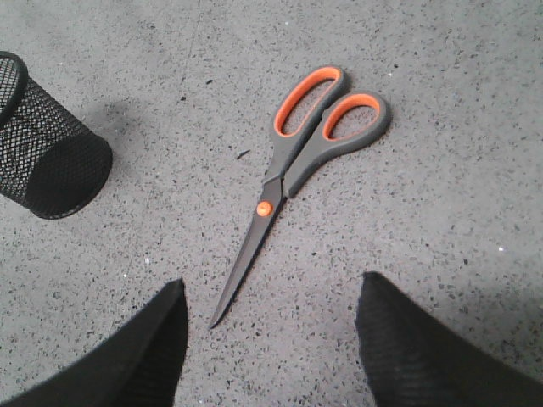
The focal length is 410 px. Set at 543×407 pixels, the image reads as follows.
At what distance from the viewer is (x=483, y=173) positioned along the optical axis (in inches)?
9.73

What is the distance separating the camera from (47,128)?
296 mm

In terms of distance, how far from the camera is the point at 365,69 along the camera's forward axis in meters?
0.313

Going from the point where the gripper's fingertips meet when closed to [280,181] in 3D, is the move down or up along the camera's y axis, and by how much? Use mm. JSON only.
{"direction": "up", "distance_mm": 41}

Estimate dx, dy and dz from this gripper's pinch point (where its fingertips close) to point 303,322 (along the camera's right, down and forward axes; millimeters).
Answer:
(16, 42, 121)

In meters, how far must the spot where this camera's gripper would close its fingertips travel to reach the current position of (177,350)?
0.030

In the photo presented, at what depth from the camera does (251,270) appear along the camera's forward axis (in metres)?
0.264

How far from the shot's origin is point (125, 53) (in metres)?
0.414

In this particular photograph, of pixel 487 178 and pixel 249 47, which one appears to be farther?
pixel 249 47

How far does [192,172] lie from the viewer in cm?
31.7

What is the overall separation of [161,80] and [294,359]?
27.1cm

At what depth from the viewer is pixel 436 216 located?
24.4 cm

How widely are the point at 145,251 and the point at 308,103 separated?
0.161 m

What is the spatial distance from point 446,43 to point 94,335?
1.036 ft

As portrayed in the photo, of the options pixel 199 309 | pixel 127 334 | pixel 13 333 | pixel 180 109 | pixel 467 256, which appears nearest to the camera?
pixel 127 334

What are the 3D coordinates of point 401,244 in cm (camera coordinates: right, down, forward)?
(7.4, 2.9, 24.2)

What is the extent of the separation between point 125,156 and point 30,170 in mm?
72

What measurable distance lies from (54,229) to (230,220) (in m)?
0.151

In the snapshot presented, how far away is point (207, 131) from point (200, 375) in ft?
0.589

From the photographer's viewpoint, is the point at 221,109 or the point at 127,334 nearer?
the point at 127,334

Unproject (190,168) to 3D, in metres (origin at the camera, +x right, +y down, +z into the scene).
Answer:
(-0.065, -0.020, 0.319)

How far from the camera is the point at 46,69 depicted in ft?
1.444

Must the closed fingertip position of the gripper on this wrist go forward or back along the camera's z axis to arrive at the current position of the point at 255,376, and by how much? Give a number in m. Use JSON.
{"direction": "forward", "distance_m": 0.116}

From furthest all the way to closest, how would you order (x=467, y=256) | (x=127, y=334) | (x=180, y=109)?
(x=180, y=109)
(x=467, y=256)
(x=127, y=334)

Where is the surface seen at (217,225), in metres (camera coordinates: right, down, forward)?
(-0.040, 0.022, 0.287)

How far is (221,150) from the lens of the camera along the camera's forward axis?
31.9 centimetres

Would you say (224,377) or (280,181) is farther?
(280,181)
